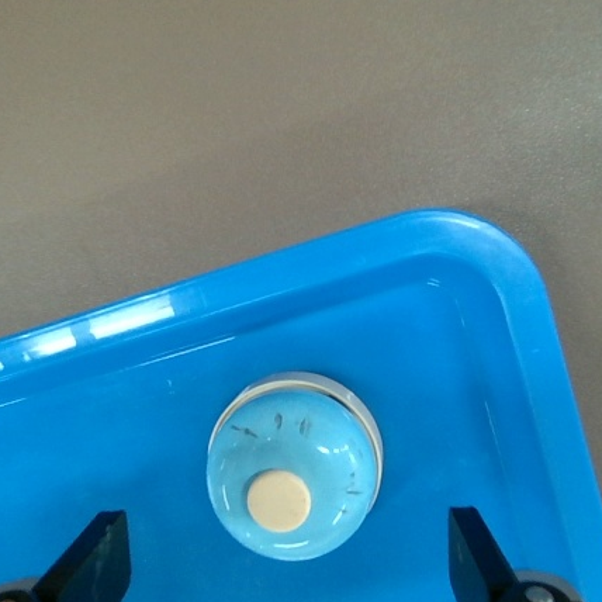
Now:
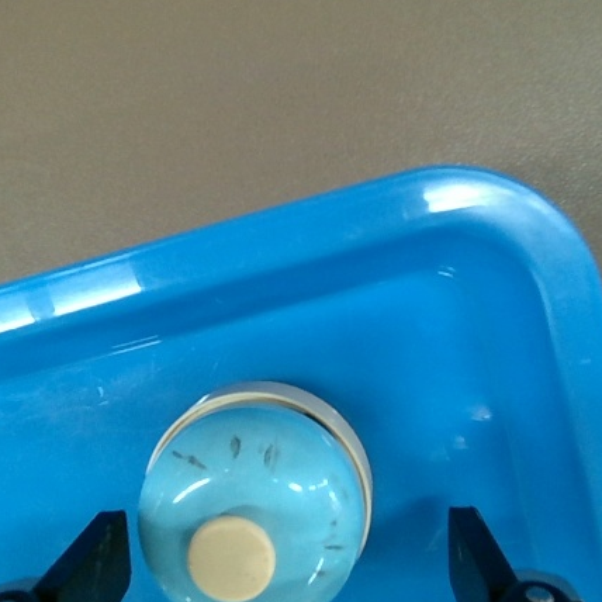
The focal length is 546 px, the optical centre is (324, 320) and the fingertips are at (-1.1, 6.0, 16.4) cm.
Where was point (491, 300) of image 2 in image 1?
[468, 305]
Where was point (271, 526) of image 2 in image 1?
[306, 477]
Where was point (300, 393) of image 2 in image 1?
[324, 379]
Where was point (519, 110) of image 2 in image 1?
[488, 153]
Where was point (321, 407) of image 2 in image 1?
[341, 390]
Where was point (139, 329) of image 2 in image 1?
[197, 336]
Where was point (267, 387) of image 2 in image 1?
[300, 376]
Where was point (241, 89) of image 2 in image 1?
[270, 144]
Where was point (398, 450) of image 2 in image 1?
[402, 421]
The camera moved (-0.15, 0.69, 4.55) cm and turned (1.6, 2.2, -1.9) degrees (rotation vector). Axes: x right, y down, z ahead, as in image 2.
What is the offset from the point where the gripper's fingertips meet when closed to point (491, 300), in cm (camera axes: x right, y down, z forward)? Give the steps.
Match in image 1: (468, 305)
Lens distortion: small
With the camera's turn undone = (468, 305) rotated by (-1.6, -2.2, 1.9) degrees = (446, 325)
Parallax in x = 446 - 491 = -45 px
Pixels from centre = 446 - 324 = 122 px
Depth = (focal length × move right - pixels from centre × move ahead) / parallax = (546 × (-0.15) - 122 × 4.55) / (-45) = (-81.9 - 555.1) / (-45) = -637 / (-45) = 14.2 cm
Right of the camera = (x - centre x) × depth / focal length = (491 - 324) × 14.2 / 546 = 4.3 cm
Down from the camera = (y - centre y) × depth / focal length = (300 - 320) × 14.2 / 546 = -0.5 cm
Offset = (right, down, depth) - fingertips = (4.3, -0.5, 14.2) - (-1.1, 6.0, 16.4) = (5.4, -6.5, -2.2) cm
Would the fingertips close on that exact spot? no
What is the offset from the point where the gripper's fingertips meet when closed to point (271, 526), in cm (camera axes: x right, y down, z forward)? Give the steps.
Match in image 1: (306, 477)
Lens distortion: small
With the camera's turn undone = (306, 477) rotated by (-1.6, -2.2, 1.9) degrees = (279, 493)
Parallax in y = 493 - 526 = -33 px
Pixels from centre = 493 - 320 = 173 px
Depth = (focal length × move down - pixels from centre × move ahead) / parallax = (546 × 0.69 - 173 × 4.55) / (-33) = (376.74 - 787.15) / (-33) = -410.41 / (-33) = 12.4 cm
Right of the camera = (x - centre x) × depth / focal length = (271 - 324) × 12.4 / 546 = -1.2 cm
Down from the camera = (y - centre y) × depth / focal length = (526 - 320) × 12.4 / 546 = 4.7 cm
Offset = (right, down, depth) - fingertips = (-1.2, 4.7, 12.4) - (-1.1, 6.0, 16.4) = (-0.1, -1.3, -4.0) cm
Would the fingertips close on that exact spot? maybe
